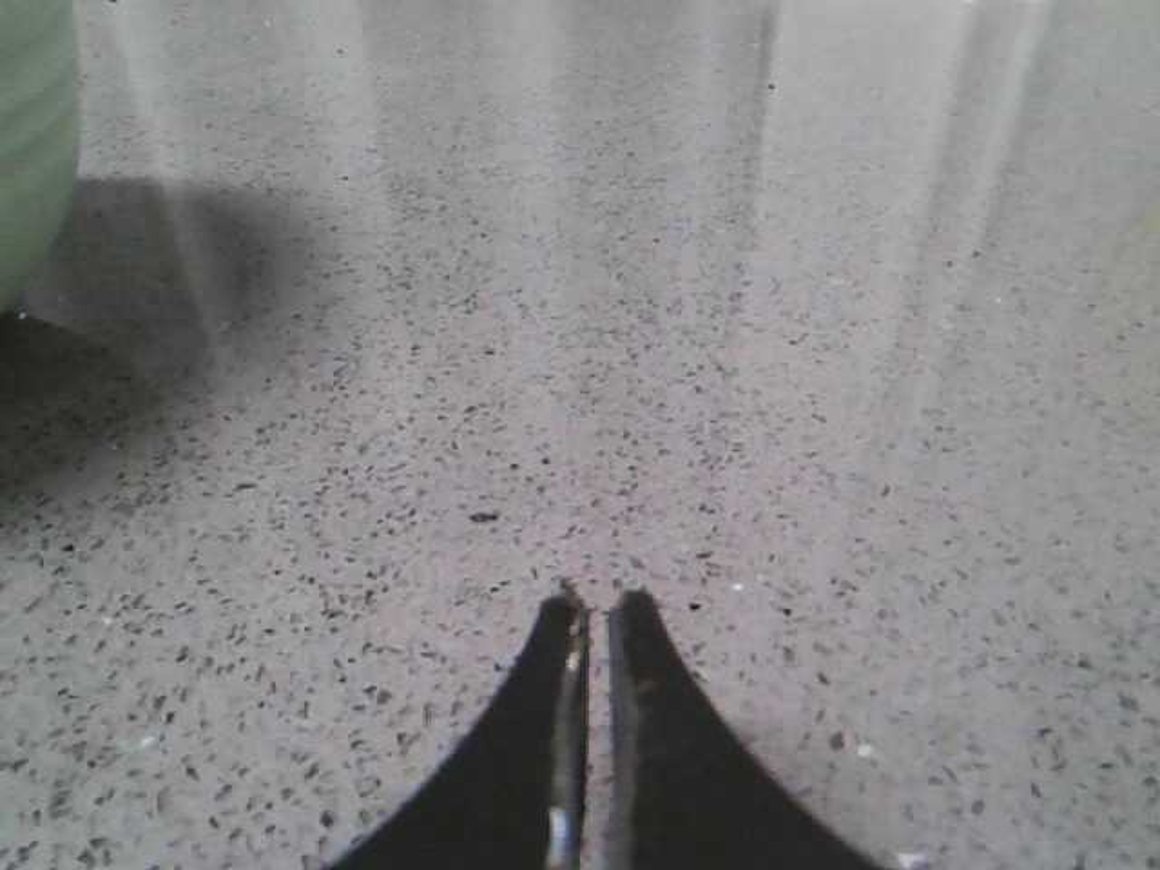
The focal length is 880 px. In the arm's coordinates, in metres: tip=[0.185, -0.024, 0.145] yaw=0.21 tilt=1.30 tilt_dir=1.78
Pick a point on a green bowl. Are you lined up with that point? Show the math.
Green bowl: at (28, 144)
Spot straight below the gripper: (598, 806)
Offset right in the picture: about -0.117 m
Offset up in the picture: about 0.116 m
Picture right, in the arm's axes = (cos(yaw), sin(yaw)) = (cos(0.21), sin(0.21)) = (0.978, 0.208)
Picture up, in the arm's axes = (-sin(yaw), cos(yaw)) = (-0.208, 0.978)
Move = offset right * picture right + offset up * picture up = -0.117 * (0.978, 0.208) + 0.116 * (-0.208, 0.978) = (-0.139, 0.089) m
Goal = tip + move = (0.185, -0.024) + (-0.139, 0.089) = (0.046, 0.065) m
Length of the move = sqrt((-0.139)^2 + 0.089^2) = 0.165 m
Lined up (within 0.02 m)? 0.165 >= 0.02, so no
